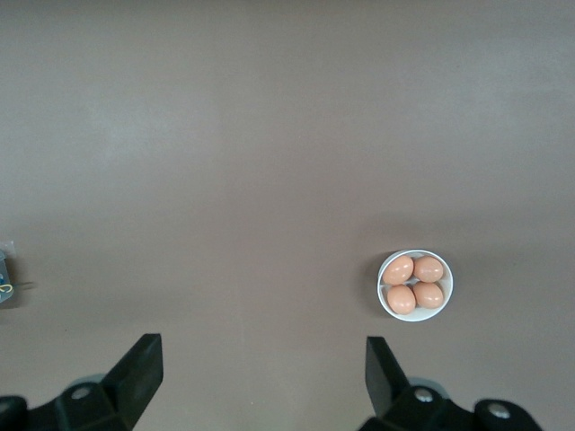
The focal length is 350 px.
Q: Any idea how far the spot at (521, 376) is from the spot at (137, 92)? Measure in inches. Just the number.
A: 32.2
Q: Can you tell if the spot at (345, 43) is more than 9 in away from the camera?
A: yep
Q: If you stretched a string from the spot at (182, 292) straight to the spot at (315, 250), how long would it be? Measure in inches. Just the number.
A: 9.5
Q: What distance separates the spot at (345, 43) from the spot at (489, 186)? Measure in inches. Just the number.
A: 12.7
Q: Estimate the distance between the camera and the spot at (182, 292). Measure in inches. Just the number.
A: 23.6
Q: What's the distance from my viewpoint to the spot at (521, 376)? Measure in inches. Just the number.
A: 24.3
